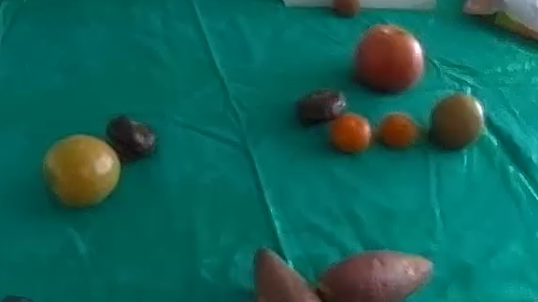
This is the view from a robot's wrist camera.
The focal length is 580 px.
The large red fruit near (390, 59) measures 2.6 inches across.
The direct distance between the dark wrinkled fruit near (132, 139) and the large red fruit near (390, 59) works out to 9.8 inches.
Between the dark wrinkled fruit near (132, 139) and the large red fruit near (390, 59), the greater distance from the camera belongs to the large red fruit.
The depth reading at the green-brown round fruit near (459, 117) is 19.0 inches.
